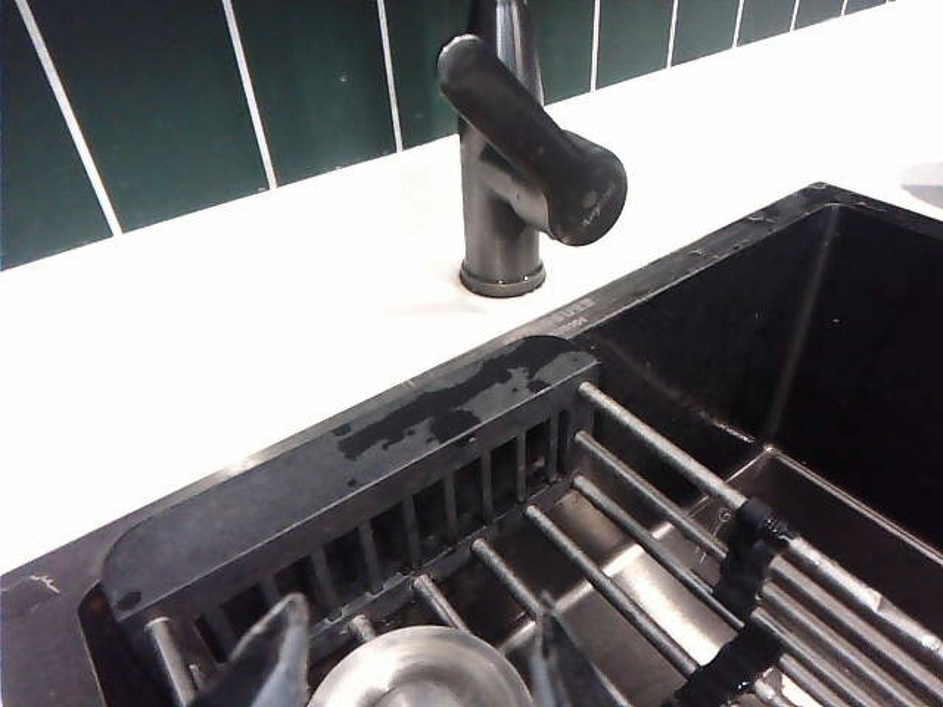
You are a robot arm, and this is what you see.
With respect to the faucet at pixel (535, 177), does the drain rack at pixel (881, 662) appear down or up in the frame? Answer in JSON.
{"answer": "down"}
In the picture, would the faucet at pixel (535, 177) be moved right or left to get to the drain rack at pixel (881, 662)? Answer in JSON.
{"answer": "right"}
